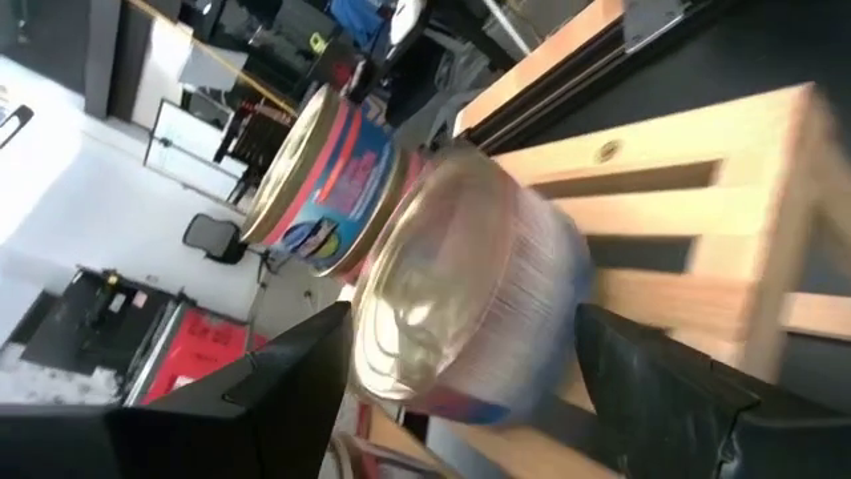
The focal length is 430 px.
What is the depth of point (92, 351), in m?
2.28
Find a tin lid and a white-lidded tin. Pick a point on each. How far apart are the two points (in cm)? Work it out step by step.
Tin lid: at (439, 254), depth: about 13.4 cm
White-lidded tin: at (474, 286), depth: about 11.9 cm
Difference in the image plane: about 1.2 cm
Depth difference = 13.4 - 11.9 = 1.5 cm
Distance = sqrt(difference in the image plane^2 + depth difference^2) = sqrt(1.2^2 + 1.5^2) = 1.9 cm
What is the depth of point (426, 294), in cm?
12.9
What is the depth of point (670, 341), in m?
0.08
